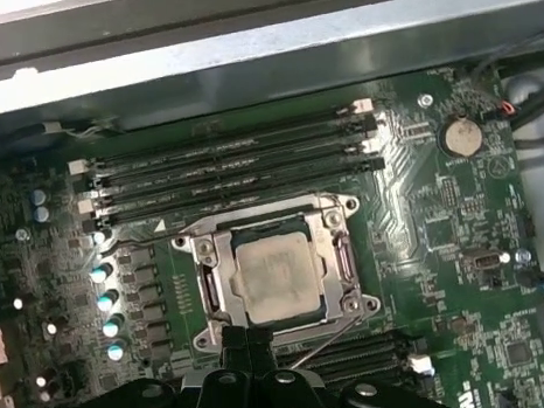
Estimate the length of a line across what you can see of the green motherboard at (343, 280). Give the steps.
Physical size ~ 28.2 cm
Opposite edges: (6, 340), (532, 248)
Size in the image = sqrt((532 - 6)**2 + (340 - 248)**2) = 534 px
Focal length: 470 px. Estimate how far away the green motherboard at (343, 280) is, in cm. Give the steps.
Depth = focal length * physical size / size in the image = 470 * 28.2 / 534 = 24.8 cm
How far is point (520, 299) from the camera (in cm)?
25.2
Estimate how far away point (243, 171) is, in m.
0.247
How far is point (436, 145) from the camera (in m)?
0.251
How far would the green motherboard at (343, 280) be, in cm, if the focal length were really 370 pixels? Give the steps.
Depth = focal length * physical size / size in the image = 370 * 28.2 / 534 = 19.5 cm
